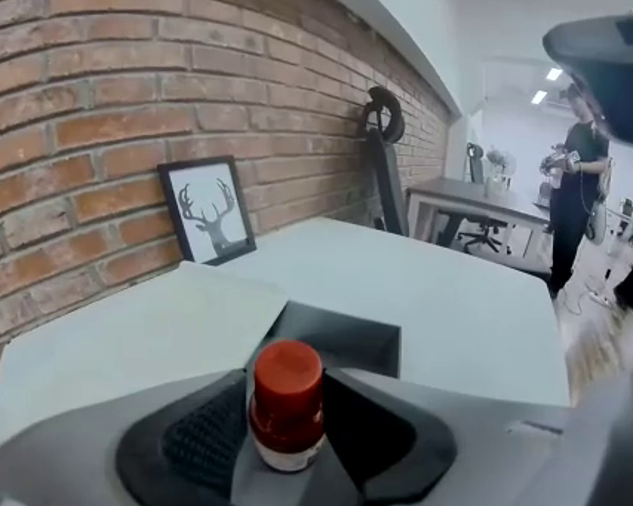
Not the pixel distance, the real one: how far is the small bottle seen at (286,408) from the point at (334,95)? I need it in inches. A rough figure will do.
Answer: roughly 31 inches
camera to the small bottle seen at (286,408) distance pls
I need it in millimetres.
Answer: roughly 93 millimetres
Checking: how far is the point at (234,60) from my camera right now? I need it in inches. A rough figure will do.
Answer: roughly 14 inches
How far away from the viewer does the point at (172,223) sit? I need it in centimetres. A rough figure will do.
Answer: roughly 34 centimetres
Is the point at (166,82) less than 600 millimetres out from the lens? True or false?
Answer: true
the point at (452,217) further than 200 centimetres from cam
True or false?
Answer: false
